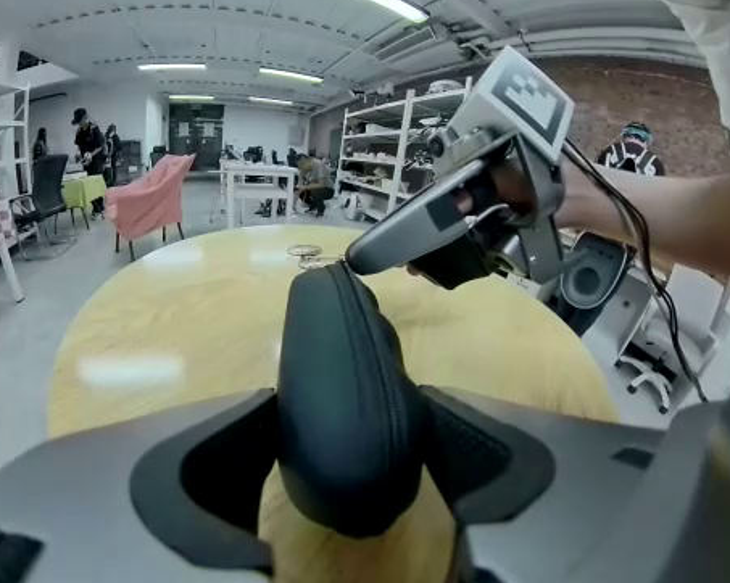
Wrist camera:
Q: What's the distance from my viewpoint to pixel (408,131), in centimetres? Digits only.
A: 275.4
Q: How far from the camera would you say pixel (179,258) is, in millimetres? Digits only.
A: 288
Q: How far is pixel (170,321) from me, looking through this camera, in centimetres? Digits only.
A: 18.6
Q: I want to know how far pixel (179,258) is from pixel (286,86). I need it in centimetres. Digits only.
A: 662.5
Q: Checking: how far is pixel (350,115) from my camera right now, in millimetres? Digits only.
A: 3864
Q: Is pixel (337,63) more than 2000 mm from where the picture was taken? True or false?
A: True.
